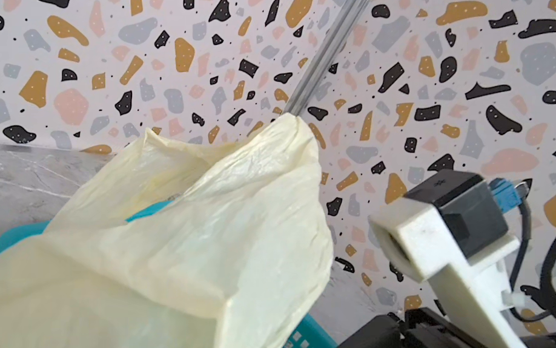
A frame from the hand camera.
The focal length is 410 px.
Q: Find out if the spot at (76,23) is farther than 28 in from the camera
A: no
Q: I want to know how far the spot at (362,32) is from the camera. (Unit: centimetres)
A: Its depth is about 90.8 cm.
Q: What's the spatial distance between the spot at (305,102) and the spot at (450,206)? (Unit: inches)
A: Roughly 31.1 in.
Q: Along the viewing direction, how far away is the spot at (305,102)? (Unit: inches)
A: The camera is 38.2 in from the spot at (305,102).
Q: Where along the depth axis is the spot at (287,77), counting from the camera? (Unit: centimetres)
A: The depth is 91.5 cm.
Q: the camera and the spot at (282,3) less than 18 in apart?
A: no
